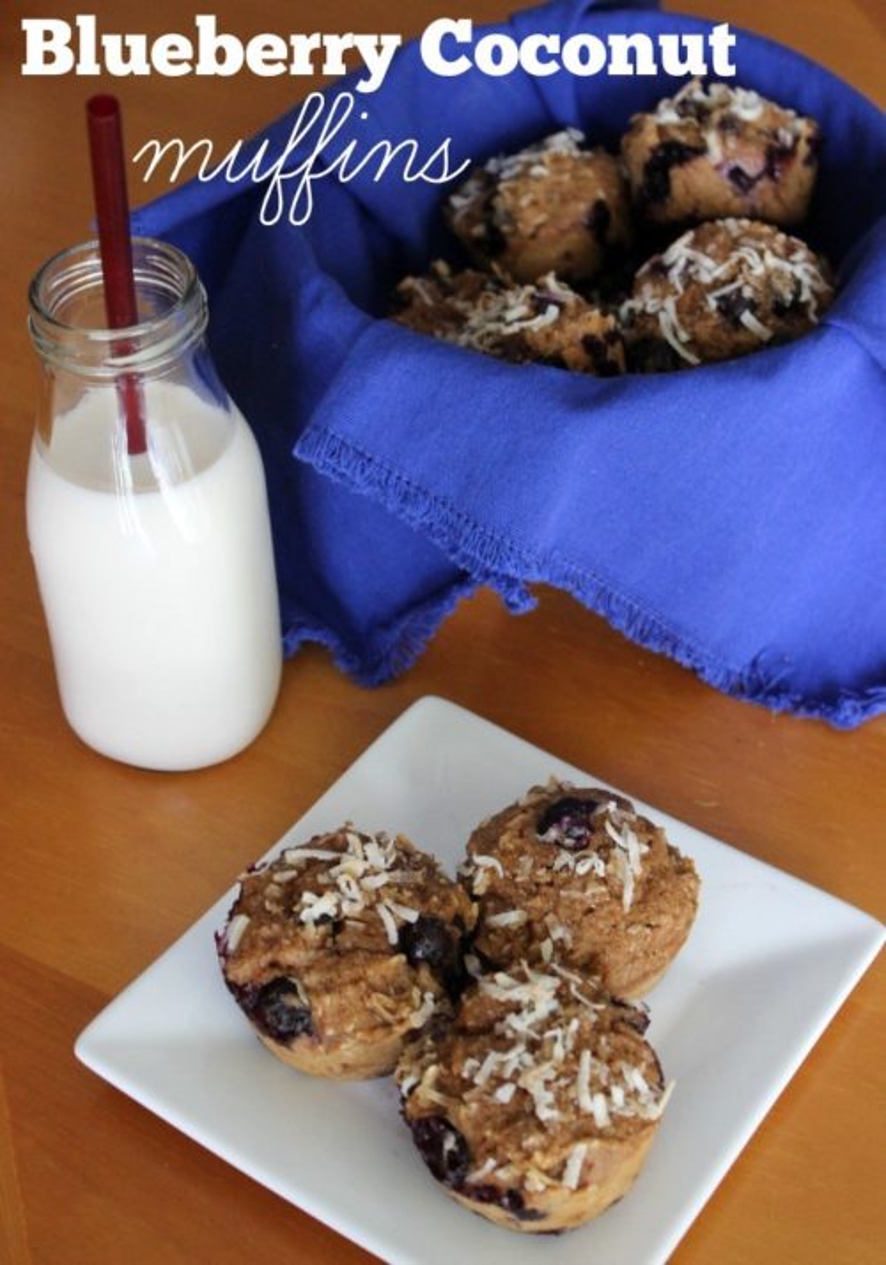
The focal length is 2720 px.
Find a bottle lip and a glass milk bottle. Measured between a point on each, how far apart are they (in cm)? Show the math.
Bottle lip: at (124, 341), depth ≈ 64.7 cm
Glass milk bottle: at (147, 519), depth ≈ 67.8 cm
Difference in the image plane ≈ 4.1 cm
Depth difference = 67.8 - 64.7 = 3.1 cm
Distance = sqrt(difference in the image plane^2 + depth difference^2) = sqrt(4.1^2 + 3.1^2) = 5.1 cm
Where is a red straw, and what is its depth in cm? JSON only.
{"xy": [116, 250], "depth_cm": 63.0}
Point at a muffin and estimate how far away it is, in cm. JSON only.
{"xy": [532, 1099], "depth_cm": 60.3}
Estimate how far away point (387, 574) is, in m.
0.76
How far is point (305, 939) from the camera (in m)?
0.64
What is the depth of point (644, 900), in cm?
65.3
